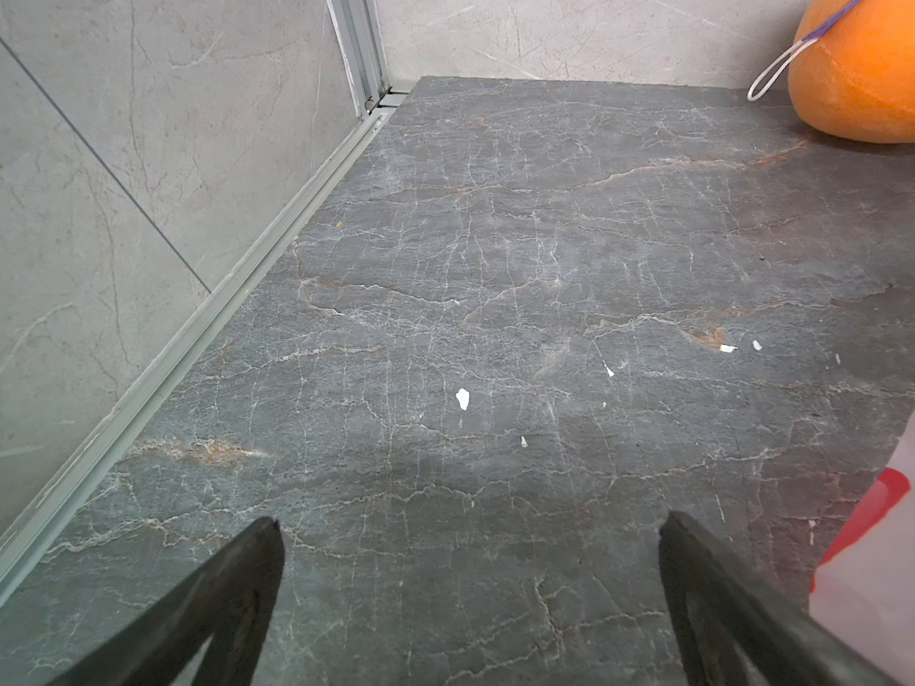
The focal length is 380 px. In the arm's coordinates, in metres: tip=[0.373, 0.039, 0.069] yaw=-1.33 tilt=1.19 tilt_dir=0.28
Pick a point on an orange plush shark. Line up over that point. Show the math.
Orange plush shark: at (903, 70)
Spot straight below the gripper: (482, 589)
Error right in the image ≈ 0.248 m
Error up in the image ≈ 0.223 m
Image right, in the arm's axes = (cos(yaw), sin(yaw)) = (cos(-1.33), sin(-1.33)) = (0.238, -0.971)
Image up, in the arm's axes = (-sin(yaw), cos(yaw)) = (0.971, 0.238)
Move = error right · image right + error up · image up = 0.248 · (0.238, -0.971) + 0.223 · (0.971, 0.238) = (0.276, -0.188) m
New position = tip + move = (0.373, 0.039) + (0.276, -0.188) = (0.649, -0.149) m
Distance to move = √(0.276² + (-0.188)²) = 0.334 m
Lined up already (within 0.02 m)? 0.334 ≥ 0.02, so no
